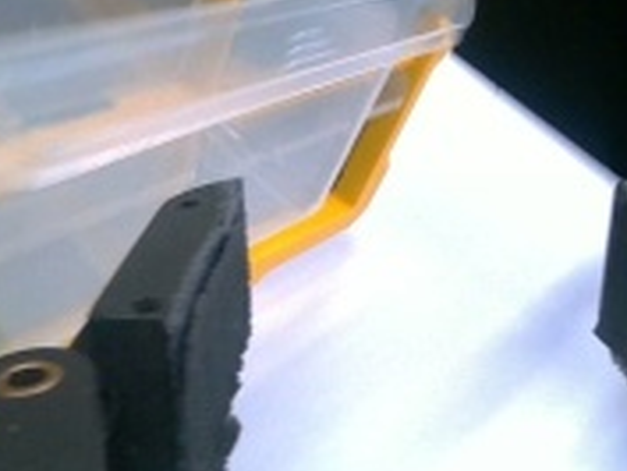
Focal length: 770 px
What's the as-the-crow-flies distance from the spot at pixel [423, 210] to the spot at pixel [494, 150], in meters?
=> 0.113 m
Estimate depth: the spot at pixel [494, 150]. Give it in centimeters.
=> 53.9 cm
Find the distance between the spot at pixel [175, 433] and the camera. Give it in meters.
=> 0.075 m
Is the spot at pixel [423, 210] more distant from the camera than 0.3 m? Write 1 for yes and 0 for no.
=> 1
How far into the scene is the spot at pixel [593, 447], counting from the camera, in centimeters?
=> 37.8 cm
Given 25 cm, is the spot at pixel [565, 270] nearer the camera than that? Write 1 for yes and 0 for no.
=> 0
